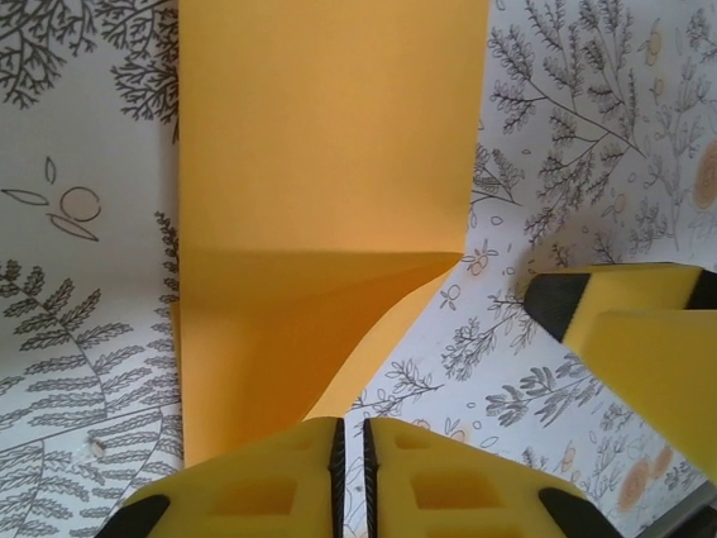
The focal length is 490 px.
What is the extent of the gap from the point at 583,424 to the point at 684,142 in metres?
0.155

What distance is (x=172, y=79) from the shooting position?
0.104 m

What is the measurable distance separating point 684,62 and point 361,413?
222 mm

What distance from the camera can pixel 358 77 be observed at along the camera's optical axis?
13.0cm

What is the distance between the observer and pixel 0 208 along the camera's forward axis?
0.301ft

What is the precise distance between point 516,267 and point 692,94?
0.144 metres

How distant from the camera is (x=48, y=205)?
9.6cm

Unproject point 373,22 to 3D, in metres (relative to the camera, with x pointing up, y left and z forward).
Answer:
(0.065, -0.004, 0.128)

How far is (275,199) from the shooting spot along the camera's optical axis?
12.4 cm

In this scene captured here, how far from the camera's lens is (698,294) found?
0.186 meters

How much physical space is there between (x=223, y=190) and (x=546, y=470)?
0.222m

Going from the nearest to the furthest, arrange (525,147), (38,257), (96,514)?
1. (38,257)
2. (96,514)
3. (525,147)

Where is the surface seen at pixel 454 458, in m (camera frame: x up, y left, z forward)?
(-0.028, -0.014, 0.072)

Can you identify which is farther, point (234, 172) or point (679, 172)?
point (679, 172)

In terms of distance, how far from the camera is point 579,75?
7.36 inches

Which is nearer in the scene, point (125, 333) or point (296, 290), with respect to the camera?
point (125, 333)

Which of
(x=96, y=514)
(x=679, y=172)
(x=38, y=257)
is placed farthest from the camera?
(x=679, y=172)

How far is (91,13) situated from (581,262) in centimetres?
20.4

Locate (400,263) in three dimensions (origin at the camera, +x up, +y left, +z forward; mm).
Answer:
(2, -13, 155)

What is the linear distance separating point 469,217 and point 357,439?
84mm

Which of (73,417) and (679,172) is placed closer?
(73,417)

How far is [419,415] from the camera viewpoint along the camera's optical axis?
18.1 cm

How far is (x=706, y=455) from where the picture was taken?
105mm
